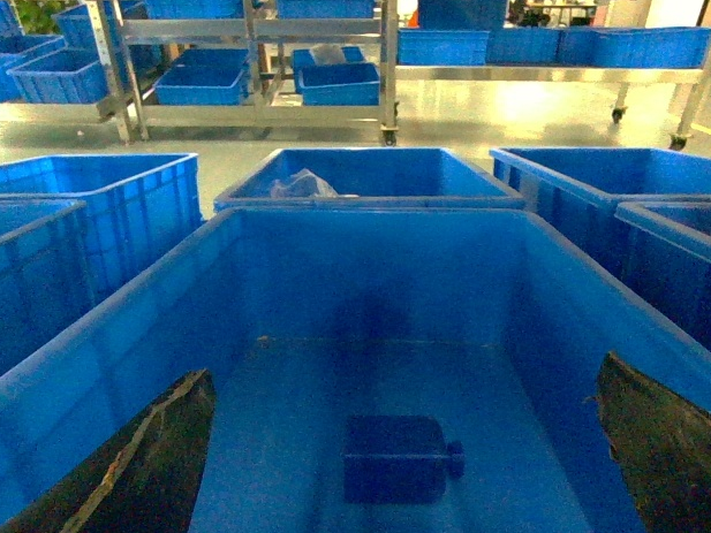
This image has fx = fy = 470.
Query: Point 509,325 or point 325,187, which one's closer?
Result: Point 509,325
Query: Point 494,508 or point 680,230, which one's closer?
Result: Point 494,508
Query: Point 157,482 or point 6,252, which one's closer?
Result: Point 157,482
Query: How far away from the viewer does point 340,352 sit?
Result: Around 50.7 centimeters
